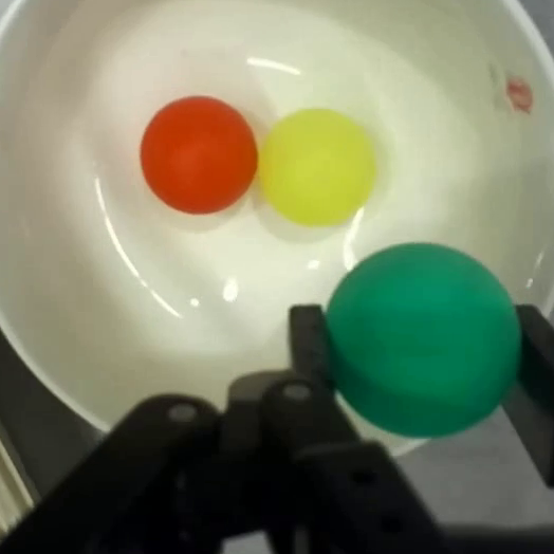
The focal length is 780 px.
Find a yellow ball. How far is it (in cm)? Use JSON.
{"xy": [317, 166], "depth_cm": 25.2}
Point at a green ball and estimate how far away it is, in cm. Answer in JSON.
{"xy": [422, 336], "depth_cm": 15.1}
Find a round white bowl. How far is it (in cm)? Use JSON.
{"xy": [431, 74], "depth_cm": 25.5}
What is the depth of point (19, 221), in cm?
25.0
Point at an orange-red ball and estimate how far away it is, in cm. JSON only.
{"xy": [199, 154], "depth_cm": 25.2}
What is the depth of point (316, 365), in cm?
13.8
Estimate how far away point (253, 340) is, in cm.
29.1
